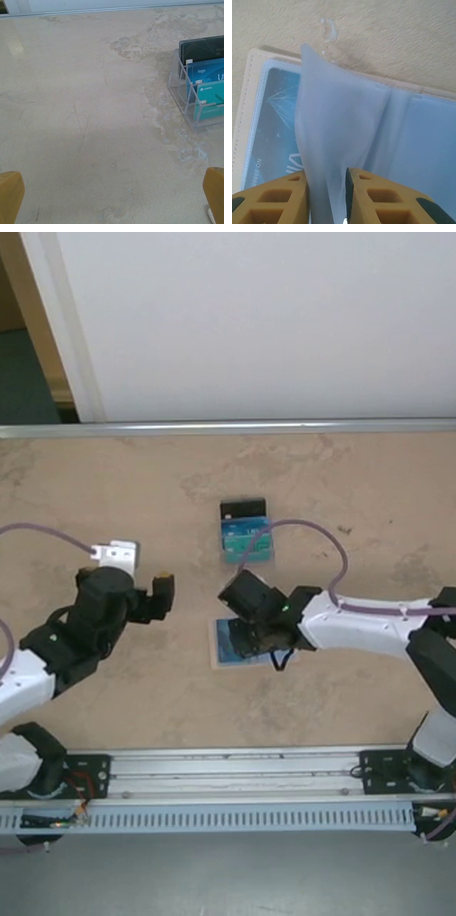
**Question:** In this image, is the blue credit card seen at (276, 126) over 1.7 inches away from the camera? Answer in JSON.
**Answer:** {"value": true}

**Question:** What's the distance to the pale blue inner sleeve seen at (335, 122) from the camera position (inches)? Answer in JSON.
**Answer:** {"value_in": 4.3}

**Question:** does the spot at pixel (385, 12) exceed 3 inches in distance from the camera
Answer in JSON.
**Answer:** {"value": true}

